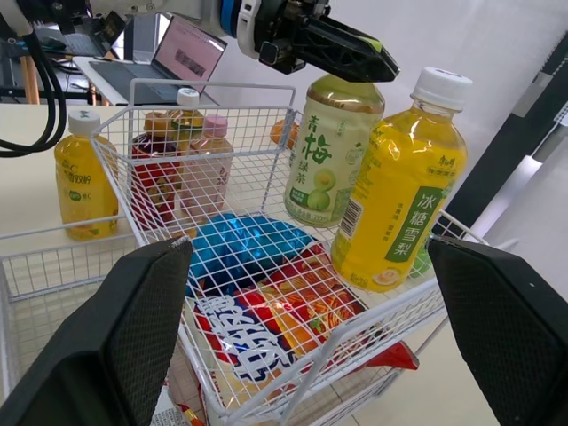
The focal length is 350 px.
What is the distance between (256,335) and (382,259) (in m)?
0.115

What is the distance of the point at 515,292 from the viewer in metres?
0.068

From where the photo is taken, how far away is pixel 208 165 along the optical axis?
0.428 meters

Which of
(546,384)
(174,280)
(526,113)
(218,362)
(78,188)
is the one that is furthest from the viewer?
(526,113)

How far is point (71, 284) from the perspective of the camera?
0.364 metres

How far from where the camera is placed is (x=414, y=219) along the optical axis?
21.0 cm

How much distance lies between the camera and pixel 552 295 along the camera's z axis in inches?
2.59

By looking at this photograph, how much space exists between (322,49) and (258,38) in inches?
1.98

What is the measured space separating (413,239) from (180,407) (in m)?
0.219

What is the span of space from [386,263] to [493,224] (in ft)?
2.002

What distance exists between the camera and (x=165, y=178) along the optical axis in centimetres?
39.3

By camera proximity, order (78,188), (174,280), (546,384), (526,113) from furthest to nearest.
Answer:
(526,113) > (78,188) > (174,280) > (546,384)

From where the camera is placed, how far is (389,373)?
31.7cm

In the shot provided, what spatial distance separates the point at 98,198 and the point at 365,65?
314mm

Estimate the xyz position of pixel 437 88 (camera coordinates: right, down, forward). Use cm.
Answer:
(8.4, -7.0, 19.2)

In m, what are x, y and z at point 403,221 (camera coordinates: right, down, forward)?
(0.072, 0.005, 0.211)

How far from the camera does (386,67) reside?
0.236 metres

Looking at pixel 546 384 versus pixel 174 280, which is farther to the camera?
pixel 174 280

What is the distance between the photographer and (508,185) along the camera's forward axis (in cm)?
67.7

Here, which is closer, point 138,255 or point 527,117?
point 138,255

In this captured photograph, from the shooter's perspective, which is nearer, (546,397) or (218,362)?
(546,397)

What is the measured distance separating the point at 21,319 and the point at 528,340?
1.303ft

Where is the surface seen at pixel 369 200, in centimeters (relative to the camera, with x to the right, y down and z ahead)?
(5.2, -0.9, 21.7)
